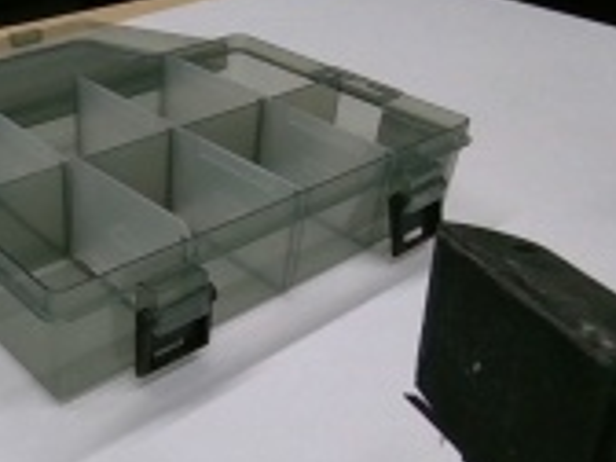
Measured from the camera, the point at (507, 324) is 9.2cm away.
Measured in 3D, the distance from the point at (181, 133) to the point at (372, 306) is 9.3cm.
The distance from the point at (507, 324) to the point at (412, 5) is 56.0cm.
